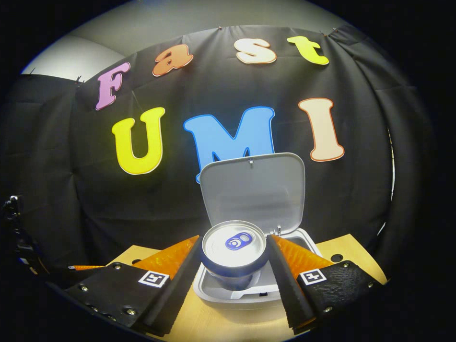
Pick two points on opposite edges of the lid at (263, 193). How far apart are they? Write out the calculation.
Actual size ≈ 19.0 cm
Opposite edges: (202, 193), (304, 193)
Size in the image = 304 - 202 = 102 px
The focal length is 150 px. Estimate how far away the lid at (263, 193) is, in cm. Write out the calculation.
Depth = focal length · actual size / size in the image = 150 · 19.0 / 102 = 27.9 cm
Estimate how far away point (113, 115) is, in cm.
50.8
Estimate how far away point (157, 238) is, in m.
0.621
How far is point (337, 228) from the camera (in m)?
0.587
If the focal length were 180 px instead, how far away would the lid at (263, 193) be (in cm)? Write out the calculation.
Depth = focal length · actual size / size in the image = 180 · 19.0 / 102 = 33.5 cm
